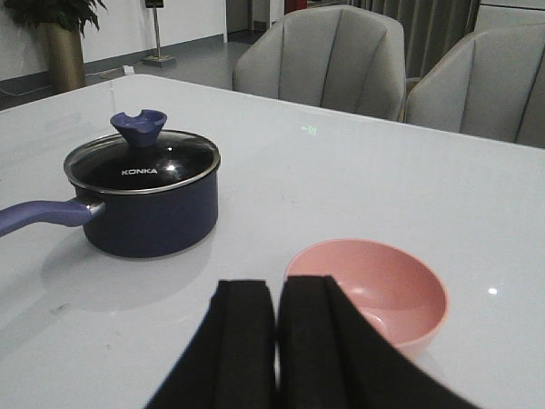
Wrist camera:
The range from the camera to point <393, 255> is 43 cm.
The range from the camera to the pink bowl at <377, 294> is 43 cm.
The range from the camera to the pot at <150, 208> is 46 cm.
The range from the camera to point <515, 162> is 75 cm.
